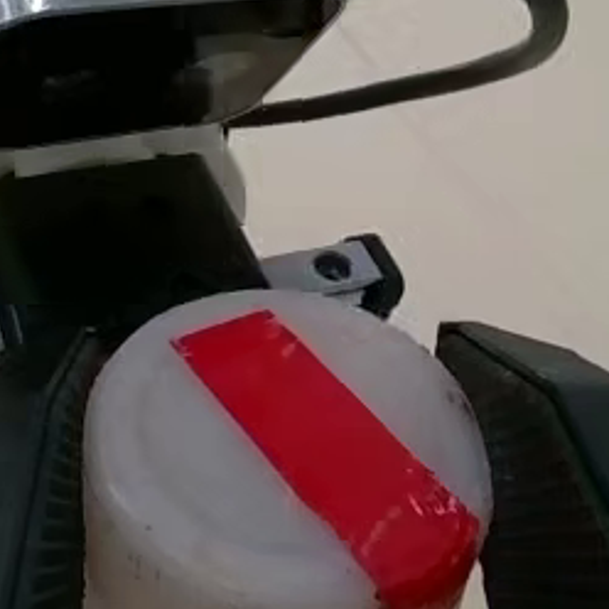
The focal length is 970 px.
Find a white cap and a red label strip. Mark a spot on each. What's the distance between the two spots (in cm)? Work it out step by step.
White cap: pixel (263, 423), depth ≈ 8.6 cm
Red label strip: pixel (406, 529), depth ≈ 7.8 cm
Offset in the image plane ≈ 1.3 cm
Depth offset = 8.6 - 7.8 = 0.8 cm
Straight-line distance = sqrt(offset in the image plane^2 + depth offset^2) = sqrt(1.3^2 + 0.8^2) = 1.5 cm
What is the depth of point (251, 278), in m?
0.141
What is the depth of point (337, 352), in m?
0.093
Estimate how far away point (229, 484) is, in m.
0.082
